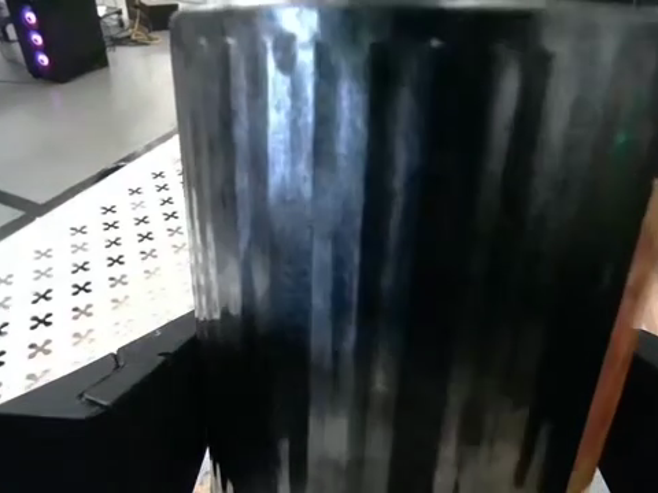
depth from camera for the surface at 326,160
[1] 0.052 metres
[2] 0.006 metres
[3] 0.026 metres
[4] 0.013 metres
[1]
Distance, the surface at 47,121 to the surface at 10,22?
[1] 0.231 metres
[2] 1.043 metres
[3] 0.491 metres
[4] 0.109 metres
[2]
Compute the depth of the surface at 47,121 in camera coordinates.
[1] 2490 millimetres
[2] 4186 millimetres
[1]
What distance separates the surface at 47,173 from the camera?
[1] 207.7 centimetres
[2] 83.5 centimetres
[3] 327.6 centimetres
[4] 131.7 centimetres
[1]
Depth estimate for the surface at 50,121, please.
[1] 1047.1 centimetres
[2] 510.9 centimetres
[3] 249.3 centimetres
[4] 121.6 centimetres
[3]
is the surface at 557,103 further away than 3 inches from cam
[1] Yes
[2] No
[2]
